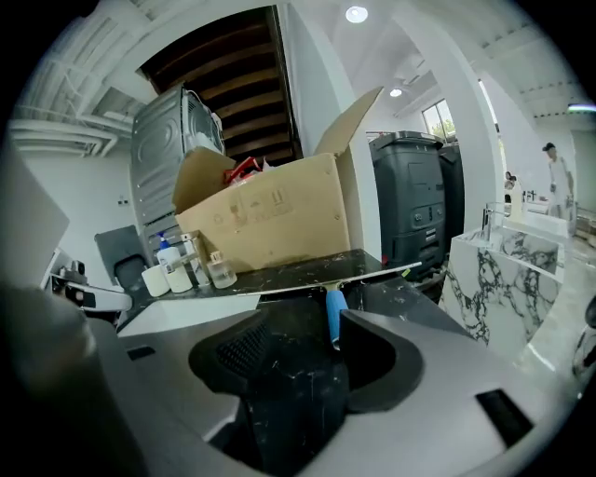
[request] What's the camera depth reading for the squeegee at pixel column 334, row 311? Use mm.
[reply] roughly 174 millimeters
[request] Seen from the camera, which is farther off, the spot at pixel column 318, row 215 or the spot at pixel column 413, row 231?
[reply] the spot at pixel column 413, row 231
[request] How far does the spot at pixel column 348, row 164 lie from the point of view of this shot? Use mm.
[reply] roughly 591 millimeters
[request] Range to the spot at pixel column 298, row 174? Use mm.
[reply] roughly 334 millimeters
[request] So how far away from us is the spot at pixel column 271, row 281 in this picture? Use mm.
[reply] roughly 351 millimeters
[request] What's the distance to the spot at pixel column 334, row 314 from the camera position? Use mm.
[reply] roughly 169 millimeters
